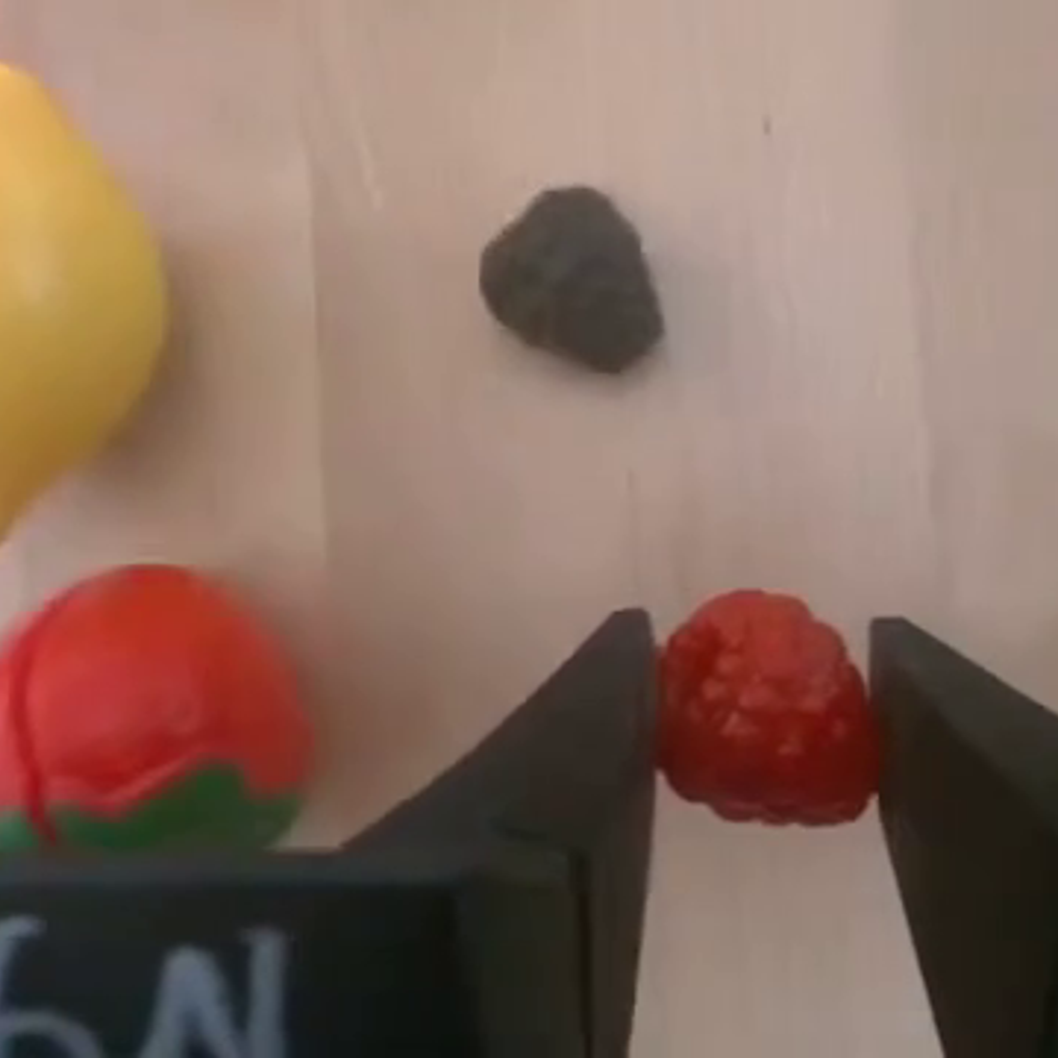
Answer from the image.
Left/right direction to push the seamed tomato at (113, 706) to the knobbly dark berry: right.
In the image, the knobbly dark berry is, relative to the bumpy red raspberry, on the left.
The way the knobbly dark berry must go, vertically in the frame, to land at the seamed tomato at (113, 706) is down.
